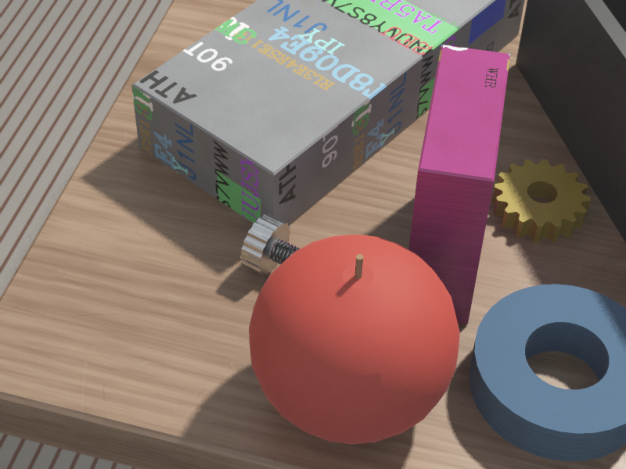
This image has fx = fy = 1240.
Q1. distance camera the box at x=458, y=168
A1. ~44.4 cm

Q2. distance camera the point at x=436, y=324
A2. ~42.8 cm

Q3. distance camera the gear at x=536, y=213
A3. ~53.2 cm

